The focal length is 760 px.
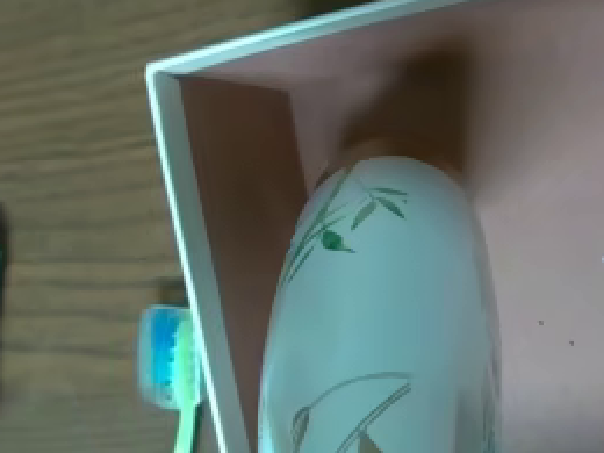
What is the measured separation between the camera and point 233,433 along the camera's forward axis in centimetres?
17.9

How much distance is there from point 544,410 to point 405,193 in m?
0.15

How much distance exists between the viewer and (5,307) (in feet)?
1.01

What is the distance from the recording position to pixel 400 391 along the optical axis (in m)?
0.09

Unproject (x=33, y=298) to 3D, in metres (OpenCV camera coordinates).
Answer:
(-0.104, 0.029, 0.303)

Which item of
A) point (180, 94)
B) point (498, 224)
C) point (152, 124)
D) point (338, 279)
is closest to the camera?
point (338, 279)

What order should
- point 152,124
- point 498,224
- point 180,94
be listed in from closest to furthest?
point 180,94
point 498,224
point 152,124

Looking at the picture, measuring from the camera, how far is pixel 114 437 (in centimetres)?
29.8

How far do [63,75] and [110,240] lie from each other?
62 millimetres

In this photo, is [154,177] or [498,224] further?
[154,177]

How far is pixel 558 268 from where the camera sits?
236mm

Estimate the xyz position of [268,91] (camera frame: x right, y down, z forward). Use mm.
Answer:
(-10, -41, 239)

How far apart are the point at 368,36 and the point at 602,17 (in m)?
0.09

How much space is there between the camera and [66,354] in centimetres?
30.1

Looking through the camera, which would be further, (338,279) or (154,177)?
(154,177)

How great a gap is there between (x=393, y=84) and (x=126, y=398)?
0.514 ft

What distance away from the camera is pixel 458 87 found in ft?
0.79

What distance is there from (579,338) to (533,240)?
35mm

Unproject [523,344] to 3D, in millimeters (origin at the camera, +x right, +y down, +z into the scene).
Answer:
(73, 39, 242)

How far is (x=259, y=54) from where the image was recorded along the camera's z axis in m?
0.17

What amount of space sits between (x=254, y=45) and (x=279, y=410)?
95 millimetres

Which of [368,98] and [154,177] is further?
[154,177]

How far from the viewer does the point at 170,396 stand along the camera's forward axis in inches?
10.70
